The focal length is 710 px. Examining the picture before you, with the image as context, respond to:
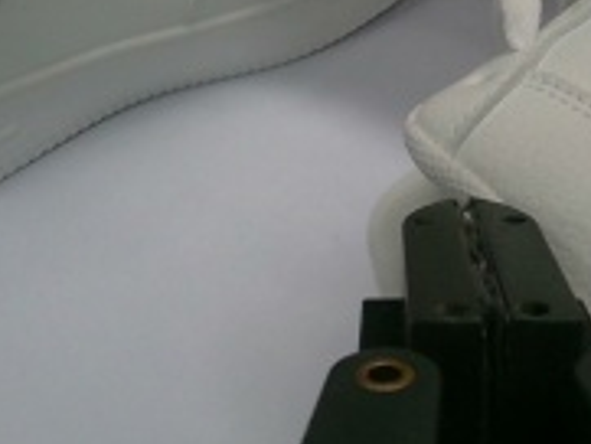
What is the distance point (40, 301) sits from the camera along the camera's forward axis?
0.783 feet

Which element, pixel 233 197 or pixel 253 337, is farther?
pixel 233 197

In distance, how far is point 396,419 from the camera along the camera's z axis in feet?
0.212

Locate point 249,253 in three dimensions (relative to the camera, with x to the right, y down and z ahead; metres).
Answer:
(-0.014, 0.010, 0.233)

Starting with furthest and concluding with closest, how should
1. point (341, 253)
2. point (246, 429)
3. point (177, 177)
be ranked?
point (177, 177) > point (341, 253) > point (246, 429)

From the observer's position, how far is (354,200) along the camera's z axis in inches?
9.36

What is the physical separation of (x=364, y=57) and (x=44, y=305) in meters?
0.148

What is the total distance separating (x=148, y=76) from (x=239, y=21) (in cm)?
4.0

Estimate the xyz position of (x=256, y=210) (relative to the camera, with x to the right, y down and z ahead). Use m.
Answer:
(-0.012, -0.004, 0.244)

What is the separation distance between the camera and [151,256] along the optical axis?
241mm

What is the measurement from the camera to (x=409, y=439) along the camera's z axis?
0.202ft

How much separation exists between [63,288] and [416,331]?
0.184 meters

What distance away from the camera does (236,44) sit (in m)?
0.276

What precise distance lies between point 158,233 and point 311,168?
0.184 ft

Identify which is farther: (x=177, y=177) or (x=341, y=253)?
(x=177, y=177)

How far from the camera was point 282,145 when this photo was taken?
262 millimetres

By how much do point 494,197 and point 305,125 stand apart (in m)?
0.153

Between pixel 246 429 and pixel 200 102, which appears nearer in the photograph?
pixel 246 429

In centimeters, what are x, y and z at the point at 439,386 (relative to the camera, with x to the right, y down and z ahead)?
(1.4, 1.6, 6.9)

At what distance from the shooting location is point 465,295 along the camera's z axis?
0.267 feet

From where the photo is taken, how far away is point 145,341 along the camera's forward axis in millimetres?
221

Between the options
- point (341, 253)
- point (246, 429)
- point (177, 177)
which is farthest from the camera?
point (177, 177)
